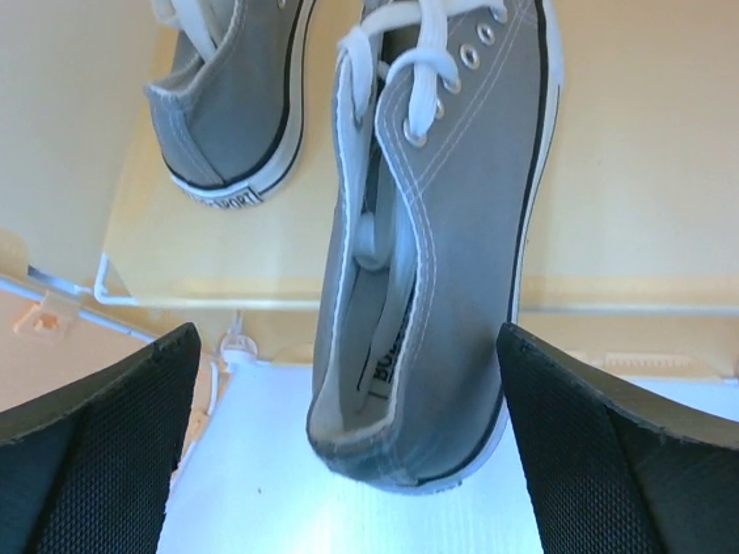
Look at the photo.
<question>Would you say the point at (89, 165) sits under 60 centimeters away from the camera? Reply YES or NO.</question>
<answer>YES.</answer>
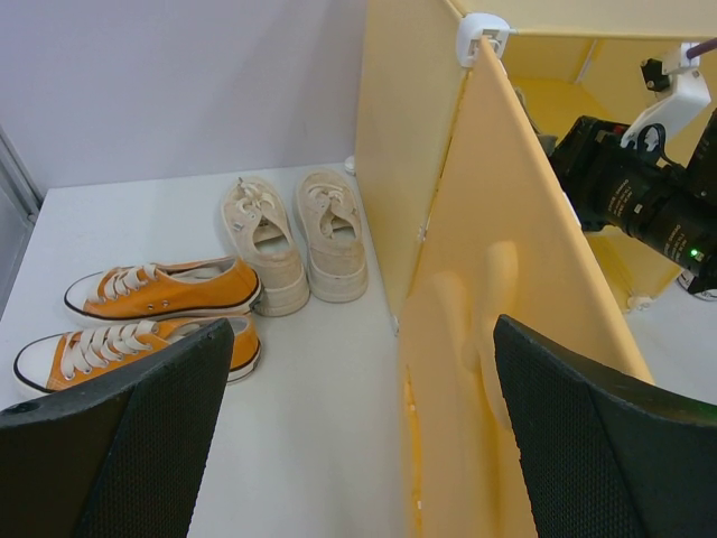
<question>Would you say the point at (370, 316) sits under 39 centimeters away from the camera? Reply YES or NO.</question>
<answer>NO.</answer>
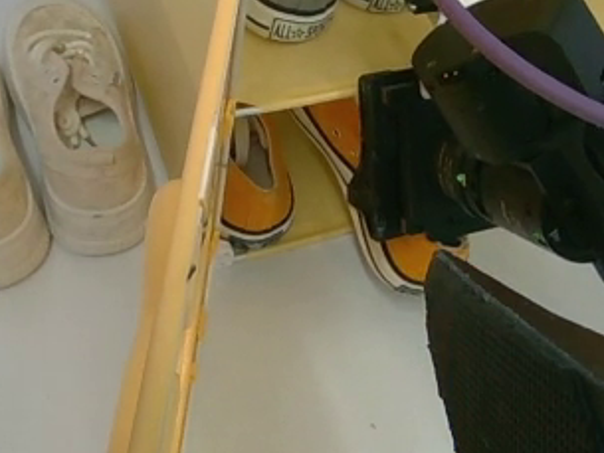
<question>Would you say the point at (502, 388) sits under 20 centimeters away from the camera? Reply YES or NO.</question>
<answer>YES.</answer>
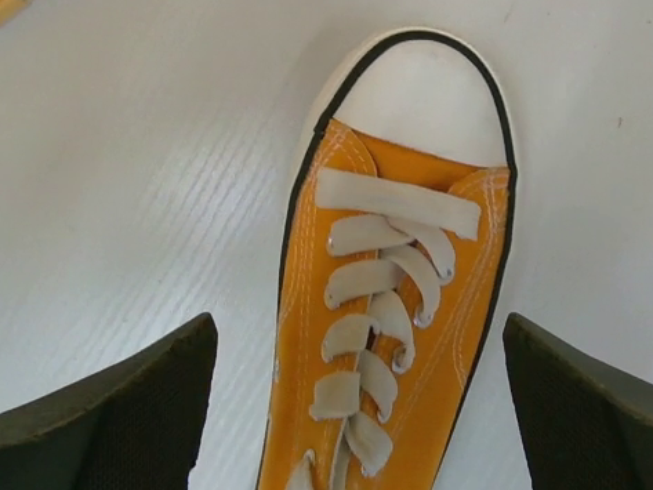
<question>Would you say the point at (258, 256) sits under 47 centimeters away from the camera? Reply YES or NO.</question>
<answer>YES.</answer>
